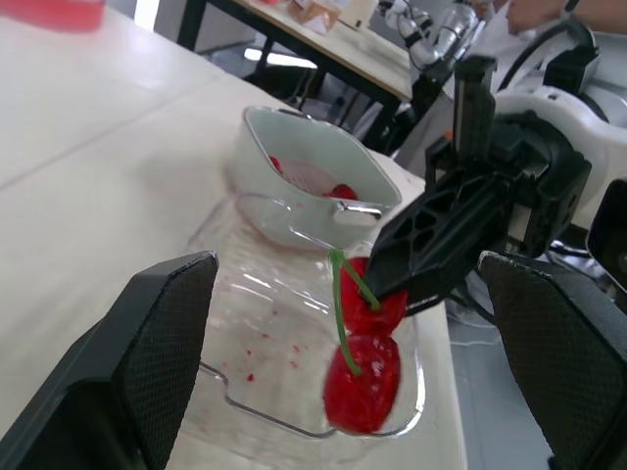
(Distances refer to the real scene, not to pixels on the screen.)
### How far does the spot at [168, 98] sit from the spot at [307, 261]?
305 mm.

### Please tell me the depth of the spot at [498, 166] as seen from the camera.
146 mm.

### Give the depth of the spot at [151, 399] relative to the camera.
63 mm.

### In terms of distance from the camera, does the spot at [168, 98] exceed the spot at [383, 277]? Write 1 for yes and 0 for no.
1

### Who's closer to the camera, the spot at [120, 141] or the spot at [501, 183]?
The spot at [501, 183].

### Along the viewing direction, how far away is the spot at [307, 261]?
347 mm.

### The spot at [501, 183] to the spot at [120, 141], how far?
361 mm.

